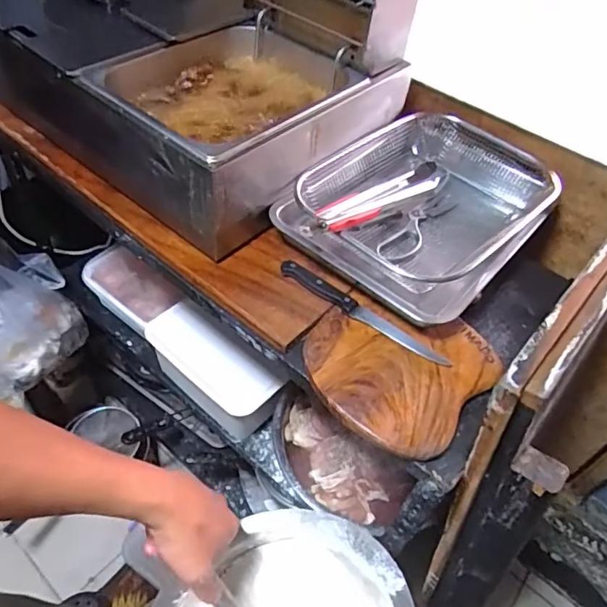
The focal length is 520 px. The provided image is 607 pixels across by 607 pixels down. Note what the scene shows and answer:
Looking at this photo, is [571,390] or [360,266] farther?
[571,390]

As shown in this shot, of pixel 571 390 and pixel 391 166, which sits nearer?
pixel 391 166

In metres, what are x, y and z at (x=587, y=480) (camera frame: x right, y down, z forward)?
(0.630, 0.393, 1.166)

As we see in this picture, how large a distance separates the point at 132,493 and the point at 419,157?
28.90 inches

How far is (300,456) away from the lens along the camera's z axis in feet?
2.950

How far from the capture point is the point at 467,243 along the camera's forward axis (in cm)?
78.9

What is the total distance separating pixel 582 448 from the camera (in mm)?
1068

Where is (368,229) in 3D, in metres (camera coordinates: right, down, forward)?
(0.096, -0.110, 0.775)

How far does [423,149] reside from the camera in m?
0.922

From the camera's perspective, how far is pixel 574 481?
121.9 cm

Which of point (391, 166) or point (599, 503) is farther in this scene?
point (599, 503)

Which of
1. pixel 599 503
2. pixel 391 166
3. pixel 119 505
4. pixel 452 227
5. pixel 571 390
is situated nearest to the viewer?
pixel 119 505

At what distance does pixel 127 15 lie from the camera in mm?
805

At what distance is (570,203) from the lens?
0.847m

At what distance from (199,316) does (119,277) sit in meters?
0.259

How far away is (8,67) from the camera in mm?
905

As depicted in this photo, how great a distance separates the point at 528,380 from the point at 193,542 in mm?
336

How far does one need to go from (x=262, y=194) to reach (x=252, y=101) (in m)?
0.202

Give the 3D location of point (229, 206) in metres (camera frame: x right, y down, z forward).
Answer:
(-0.095, -0.125, 0.671)

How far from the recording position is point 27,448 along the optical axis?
39.6 centimetres

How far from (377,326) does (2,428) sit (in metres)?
0.421

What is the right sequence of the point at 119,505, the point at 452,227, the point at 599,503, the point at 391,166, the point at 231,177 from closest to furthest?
the point at 119,505
the point at 231,177
the point at 452,227
the point at 391,166
the point at 599,503

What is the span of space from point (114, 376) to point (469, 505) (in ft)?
3.686
